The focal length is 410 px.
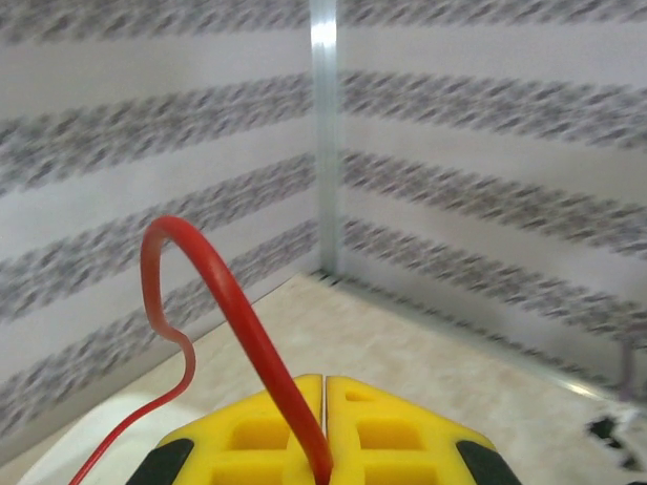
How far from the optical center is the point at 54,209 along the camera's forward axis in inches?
17.70

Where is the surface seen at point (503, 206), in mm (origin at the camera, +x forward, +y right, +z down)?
(608, 265, -53)

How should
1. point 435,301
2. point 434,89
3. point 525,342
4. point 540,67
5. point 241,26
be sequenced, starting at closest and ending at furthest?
point 540,67 → point 241,26 → point 434,89 → point 525,342 → point 435,301

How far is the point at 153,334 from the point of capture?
0.595 meters

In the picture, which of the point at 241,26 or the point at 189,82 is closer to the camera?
the point at 189,82

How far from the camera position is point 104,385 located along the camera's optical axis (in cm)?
55.3

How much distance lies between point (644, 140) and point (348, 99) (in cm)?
42.0

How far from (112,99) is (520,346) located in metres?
0.691

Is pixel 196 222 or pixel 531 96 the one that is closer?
pixel 531 96

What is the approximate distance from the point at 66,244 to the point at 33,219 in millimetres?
45

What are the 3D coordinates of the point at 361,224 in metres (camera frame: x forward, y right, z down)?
(0.794, 0.074, -0.035)

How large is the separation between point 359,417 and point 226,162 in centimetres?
58.4

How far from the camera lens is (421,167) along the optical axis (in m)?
0.668

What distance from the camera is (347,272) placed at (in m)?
0.872

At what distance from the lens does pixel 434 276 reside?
0.735 metres

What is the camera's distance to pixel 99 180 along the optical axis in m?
0.479

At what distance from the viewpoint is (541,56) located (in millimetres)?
505
